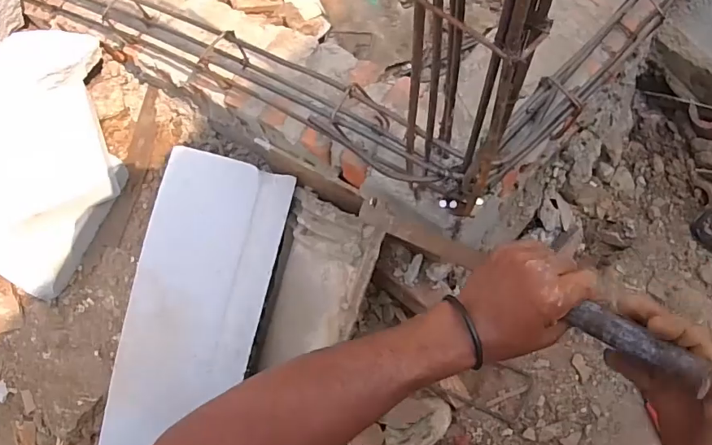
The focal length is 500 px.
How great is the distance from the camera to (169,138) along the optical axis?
87.5 centimetres

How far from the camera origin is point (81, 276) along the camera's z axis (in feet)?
2.477

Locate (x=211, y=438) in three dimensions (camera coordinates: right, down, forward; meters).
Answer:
(-0.093, 0.139, 0.292)

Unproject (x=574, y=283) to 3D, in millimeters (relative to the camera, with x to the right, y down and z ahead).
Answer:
(164, 41, 347)

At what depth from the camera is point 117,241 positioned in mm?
776

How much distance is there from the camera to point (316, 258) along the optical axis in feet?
2.388

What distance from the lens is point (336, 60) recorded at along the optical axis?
69.5cm

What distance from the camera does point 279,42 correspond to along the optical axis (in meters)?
0.727

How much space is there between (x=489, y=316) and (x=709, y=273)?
556 mm

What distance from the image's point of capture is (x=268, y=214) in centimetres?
74.1

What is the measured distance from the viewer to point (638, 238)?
74.0 centimetres

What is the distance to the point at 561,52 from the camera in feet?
2.287

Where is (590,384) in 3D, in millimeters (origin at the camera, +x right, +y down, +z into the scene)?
(339, 216, 629)
